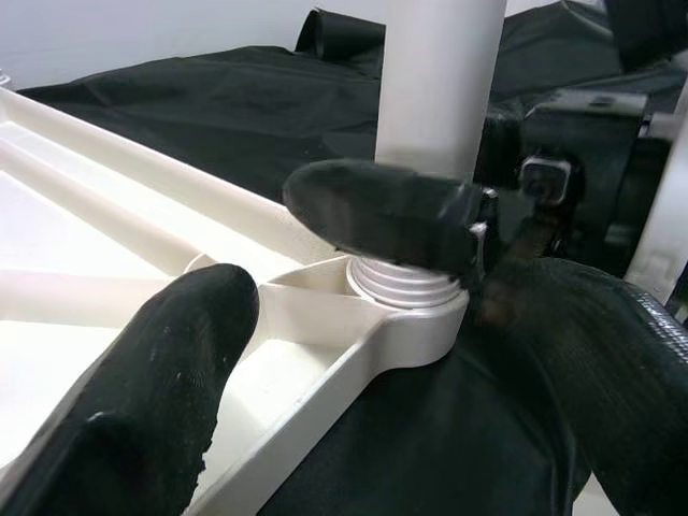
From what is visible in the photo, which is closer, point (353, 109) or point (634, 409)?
point (634, 409)

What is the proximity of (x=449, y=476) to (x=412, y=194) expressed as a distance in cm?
9.7

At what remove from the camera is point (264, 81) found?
42.7 cm

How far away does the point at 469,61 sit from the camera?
117 millimetres

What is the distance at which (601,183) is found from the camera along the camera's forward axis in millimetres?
120

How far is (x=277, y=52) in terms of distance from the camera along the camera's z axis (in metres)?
0.564

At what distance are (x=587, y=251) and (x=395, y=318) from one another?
2.56 inches

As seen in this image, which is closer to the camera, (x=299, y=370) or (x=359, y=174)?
(x=359, y=174)

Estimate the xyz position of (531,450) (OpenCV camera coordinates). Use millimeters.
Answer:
(65, 68, 152)

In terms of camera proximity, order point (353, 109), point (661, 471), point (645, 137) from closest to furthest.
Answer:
point (661, 471)
point (645, 137)
point (353, 109)

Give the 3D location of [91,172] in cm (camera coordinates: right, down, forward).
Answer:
(-16.7, -5.6, 28.1)

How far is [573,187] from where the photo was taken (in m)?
0.125

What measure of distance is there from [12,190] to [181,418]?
29.5cm

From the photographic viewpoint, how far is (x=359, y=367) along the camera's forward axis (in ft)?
0.498

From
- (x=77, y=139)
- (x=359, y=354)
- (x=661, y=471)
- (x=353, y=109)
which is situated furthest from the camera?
(x=353, y=109)

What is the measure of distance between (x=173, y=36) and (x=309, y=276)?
47.2 cm

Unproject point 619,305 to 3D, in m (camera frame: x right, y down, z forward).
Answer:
(0.043, 0.008, 0.068)

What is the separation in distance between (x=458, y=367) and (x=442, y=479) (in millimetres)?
47

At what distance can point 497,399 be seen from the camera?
0.546 feet

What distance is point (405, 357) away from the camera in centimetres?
17.1

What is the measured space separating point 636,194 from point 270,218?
148mm

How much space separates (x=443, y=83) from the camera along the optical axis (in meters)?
0.119

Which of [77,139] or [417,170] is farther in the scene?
[77,139]
